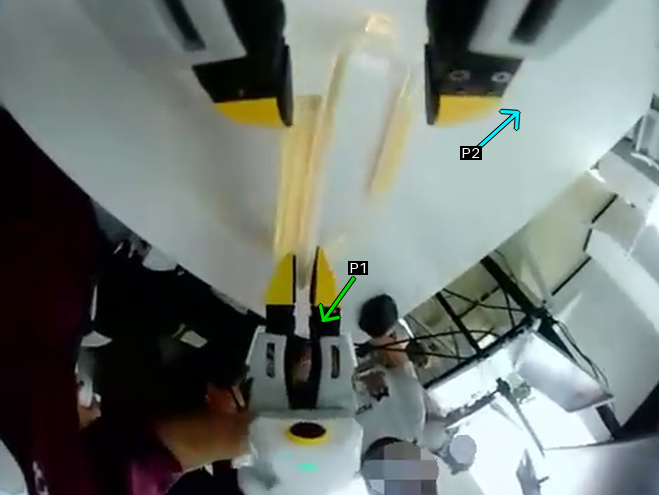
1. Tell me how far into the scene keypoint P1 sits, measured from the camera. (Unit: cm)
Maybe 21.7 centimeters.
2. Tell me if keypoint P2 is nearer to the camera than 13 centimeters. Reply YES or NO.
NO
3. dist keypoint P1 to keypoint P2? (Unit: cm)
My estimate is 36.5 centimeters.
